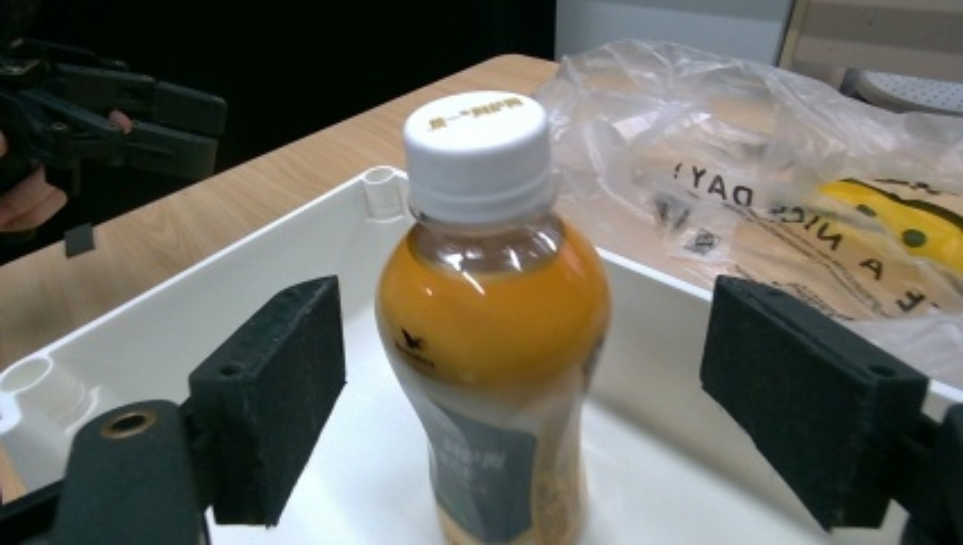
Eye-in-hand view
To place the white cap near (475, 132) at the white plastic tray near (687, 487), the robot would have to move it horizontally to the right in the image.
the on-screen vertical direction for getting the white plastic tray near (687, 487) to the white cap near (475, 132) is up
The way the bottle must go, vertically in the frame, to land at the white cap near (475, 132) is up.
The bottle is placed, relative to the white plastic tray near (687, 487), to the left in this shot.
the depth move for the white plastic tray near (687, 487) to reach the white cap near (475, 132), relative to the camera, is closer
